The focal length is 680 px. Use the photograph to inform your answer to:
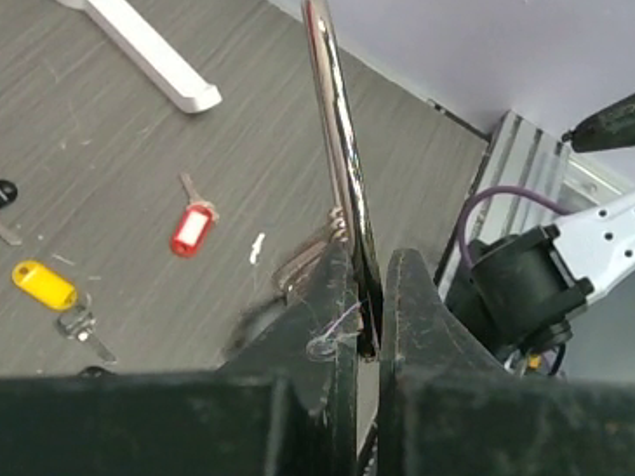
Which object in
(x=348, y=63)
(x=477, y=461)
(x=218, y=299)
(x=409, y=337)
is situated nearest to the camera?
(x=477, y=461)

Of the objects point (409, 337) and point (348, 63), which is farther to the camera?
point (348, 63)

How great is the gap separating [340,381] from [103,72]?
0.602 meters

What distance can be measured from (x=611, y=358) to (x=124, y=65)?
0.547 m

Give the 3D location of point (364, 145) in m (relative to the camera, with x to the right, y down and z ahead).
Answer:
(0.049, -0.095, 0.690)

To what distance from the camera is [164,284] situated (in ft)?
1.787

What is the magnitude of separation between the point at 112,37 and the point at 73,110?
3.62 inches

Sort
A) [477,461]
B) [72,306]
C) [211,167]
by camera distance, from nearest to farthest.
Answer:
[477,461], [72,306], [211,167]

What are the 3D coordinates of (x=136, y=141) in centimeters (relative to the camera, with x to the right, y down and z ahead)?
(-15.5, -8.4, 59.9)

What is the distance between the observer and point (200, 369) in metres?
0.515

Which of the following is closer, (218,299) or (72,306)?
(72,306)

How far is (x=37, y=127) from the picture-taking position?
573mm

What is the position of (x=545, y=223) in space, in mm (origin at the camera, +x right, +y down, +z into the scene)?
(245, -16, 715)

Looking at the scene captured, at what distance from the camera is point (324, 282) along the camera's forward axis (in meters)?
0.120

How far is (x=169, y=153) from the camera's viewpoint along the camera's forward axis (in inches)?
23.81

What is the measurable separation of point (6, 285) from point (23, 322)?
30mm

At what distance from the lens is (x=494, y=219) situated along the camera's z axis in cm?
69.8

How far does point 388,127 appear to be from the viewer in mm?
714

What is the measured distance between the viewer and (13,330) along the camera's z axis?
0.492 m

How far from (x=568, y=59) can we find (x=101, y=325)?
21.15 inches

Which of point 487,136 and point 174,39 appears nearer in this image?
point 174,39

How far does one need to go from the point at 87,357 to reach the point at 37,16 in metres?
0.327

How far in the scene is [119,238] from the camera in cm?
55.1
